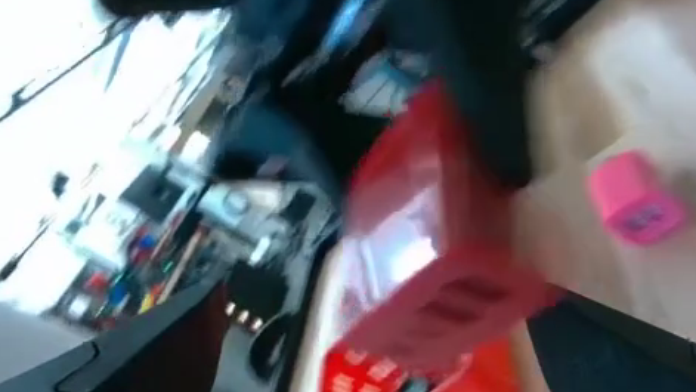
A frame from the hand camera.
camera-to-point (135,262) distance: 342 centimetres
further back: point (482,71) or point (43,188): Point (43,188)
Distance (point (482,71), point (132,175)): 380 centimetres
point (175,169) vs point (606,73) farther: Point (175,169)
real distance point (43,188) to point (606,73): 378 centimetres
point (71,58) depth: 338 centimetres
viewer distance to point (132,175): 354 centimetres
